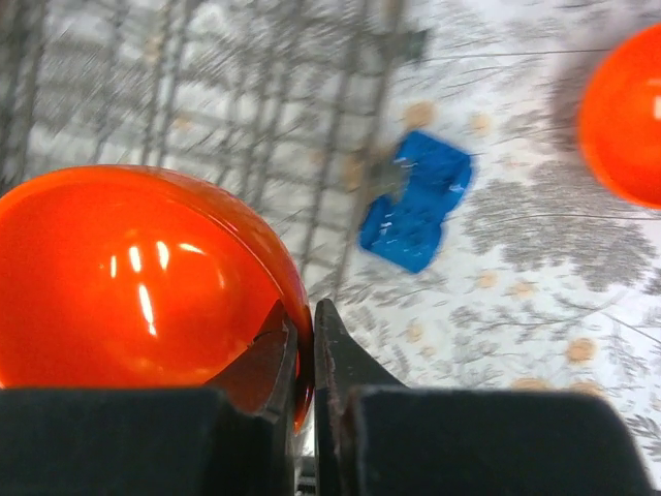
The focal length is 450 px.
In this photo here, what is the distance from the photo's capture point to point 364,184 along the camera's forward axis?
344mm

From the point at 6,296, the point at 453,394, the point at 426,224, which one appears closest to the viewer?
the point at 453,394

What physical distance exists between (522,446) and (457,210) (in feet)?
1.075

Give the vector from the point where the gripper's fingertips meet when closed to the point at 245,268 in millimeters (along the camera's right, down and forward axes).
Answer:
(-21, -13, 5)

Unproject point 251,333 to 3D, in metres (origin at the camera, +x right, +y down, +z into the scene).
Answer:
(-0.029, 0.031, 0.162)

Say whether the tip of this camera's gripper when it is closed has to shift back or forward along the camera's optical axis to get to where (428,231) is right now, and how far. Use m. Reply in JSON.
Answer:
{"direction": "forward", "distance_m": 0.163}

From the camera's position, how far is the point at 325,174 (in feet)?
1.129

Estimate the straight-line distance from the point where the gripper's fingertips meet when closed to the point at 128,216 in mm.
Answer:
68

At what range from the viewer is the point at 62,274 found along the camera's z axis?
0.149 meters

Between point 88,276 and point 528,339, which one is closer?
point 88,276

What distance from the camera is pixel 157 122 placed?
0.344 meters

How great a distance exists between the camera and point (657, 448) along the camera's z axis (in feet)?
1.183

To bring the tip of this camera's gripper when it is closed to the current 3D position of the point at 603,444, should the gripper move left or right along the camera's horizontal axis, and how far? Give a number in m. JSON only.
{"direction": "right", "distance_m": 0.027}

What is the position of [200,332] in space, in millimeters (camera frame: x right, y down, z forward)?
(-49, 32, 165)

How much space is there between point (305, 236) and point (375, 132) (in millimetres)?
95

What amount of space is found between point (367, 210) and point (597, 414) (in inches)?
12.43

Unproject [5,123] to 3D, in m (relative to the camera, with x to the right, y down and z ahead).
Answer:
(-0.263, -0.101, 0.347)

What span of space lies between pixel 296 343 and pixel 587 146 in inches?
10.26

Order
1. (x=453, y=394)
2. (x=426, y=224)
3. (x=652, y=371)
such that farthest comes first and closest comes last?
1. (x=652, y=371)
2. (x=426, y=224)
3. (x=453, y=394)

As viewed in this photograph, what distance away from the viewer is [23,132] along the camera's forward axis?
347 mm

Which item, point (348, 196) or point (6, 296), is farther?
point (348, 196)

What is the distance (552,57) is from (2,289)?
36.3cm

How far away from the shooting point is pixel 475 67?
0.334 meters

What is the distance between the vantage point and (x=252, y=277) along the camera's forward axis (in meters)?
0.154

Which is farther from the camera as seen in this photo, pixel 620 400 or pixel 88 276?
pixel 620 400

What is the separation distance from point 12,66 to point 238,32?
18.4cm

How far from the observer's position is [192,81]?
1.116 feet
